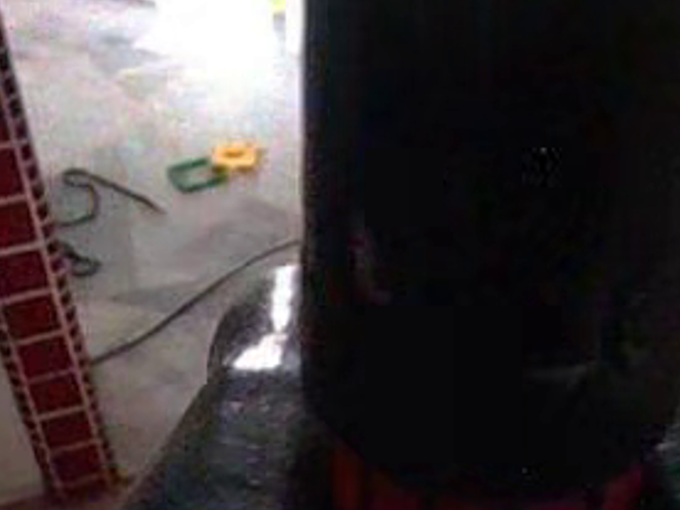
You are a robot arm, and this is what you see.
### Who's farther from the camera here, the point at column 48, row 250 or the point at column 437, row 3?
point at column 48, row 250

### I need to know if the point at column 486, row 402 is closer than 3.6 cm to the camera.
nope

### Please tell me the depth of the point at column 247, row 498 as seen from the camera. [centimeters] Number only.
6.3

